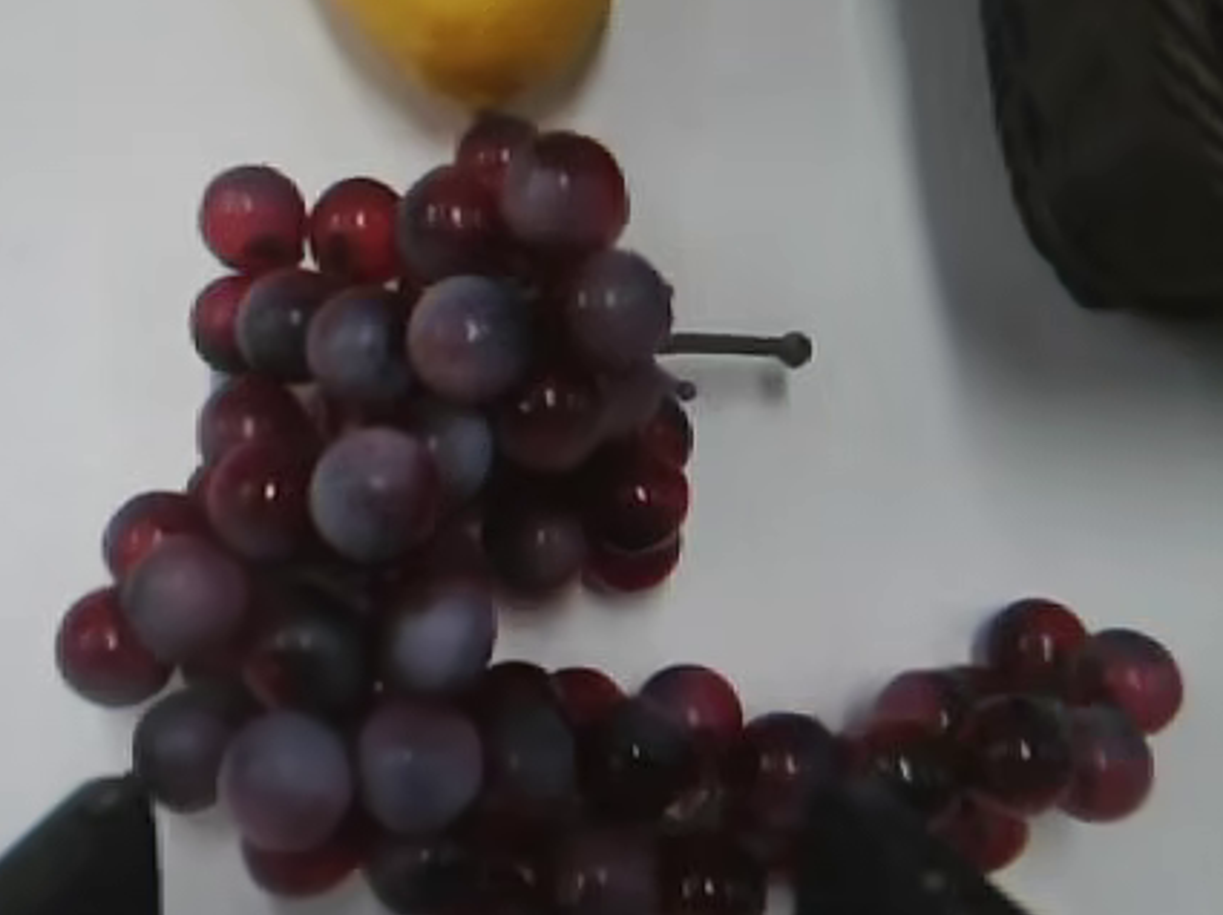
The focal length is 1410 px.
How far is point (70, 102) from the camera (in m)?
0.254
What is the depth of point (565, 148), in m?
0.187
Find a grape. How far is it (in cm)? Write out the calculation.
Pixel: (450, 605)
Opposite edges: (384, 635), (496, 635)
Apparent size = 496 - 384 = 112 px
Physical size ≈ 1.5 cm
Distance = focal length × physical size / apparent size = 1410 × 1.5 / 112 = 18.9 cm
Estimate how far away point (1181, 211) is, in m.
0.213
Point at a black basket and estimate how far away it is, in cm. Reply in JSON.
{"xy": [1195, 87], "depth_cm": 18.5}
